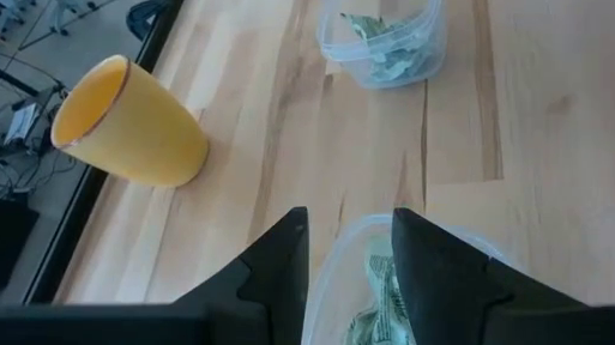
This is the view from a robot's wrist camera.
Tell me how wide the orange cup is. No need to be exact.
Answer: 8 centimeters
So how long's the orange cup? No need to be exact.
Answer: 12 centimeters
